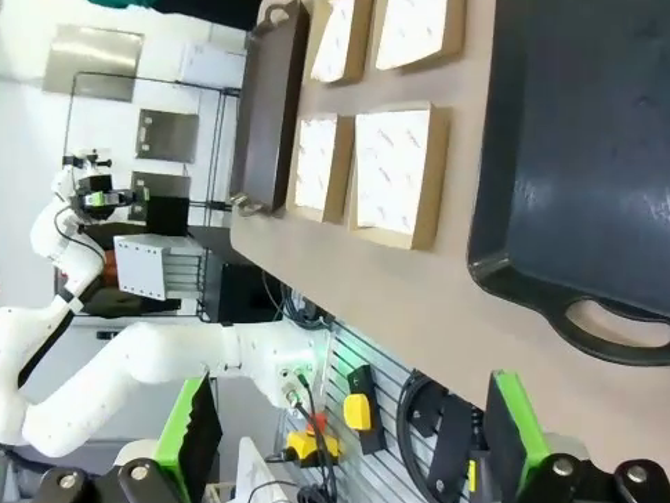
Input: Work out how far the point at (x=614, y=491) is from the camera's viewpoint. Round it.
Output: 9 cm
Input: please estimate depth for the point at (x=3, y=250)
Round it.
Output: 354 cm
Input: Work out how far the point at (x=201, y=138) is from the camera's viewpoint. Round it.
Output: 415 cm
